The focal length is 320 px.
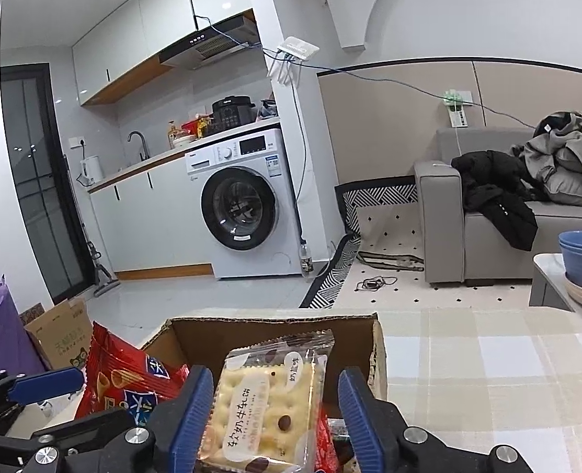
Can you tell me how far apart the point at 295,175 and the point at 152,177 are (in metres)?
1.105

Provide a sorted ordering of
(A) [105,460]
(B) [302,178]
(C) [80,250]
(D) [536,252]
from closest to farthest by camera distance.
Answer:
(A) [105,460] < (D) [536,252] < (B) [302,178] < (C) [80,250]

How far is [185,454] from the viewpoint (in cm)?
6.7

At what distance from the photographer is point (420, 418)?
9.25 inches

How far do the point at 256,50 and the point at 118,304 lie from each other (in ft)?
7.330

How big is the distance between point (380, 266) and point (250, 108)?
1452 mm

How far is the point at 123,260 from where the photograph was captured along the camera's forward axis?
260.9cm

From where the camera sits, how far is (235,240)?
1.967 metres

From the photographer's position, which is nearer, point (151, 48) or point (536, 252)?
point (536, 252)

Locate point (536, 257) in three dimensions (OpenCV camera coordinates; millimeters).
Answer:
(696, 22, 717)

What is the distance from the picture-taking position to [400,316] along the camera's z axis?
1.345 feet

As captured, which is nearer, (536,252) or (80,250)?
(536,252)

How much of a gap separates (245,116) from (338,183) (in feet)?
2.713

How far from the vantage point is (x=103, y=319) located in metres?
1.892

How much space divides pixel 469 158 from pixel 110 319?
7.702 feet

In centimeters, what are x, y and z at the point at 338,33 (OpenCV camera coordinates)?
(35.2, -148.9, 197.8)

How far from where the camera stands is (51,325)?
1.186 m

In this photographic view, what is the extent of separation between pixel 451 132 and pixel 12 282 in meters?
2.765

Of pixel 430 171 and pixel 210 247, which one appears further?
pixel 210 247

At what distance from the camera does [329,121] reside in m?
2.239

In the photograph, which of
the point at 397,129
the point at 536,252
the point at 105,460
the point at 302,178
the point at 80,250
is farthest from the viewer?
the point at 80,250

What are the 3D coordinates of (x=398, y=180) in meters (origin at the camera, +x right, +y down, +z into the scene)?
(0.752, -0.416, 2.172)

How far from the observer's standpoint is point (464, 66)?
1789mm
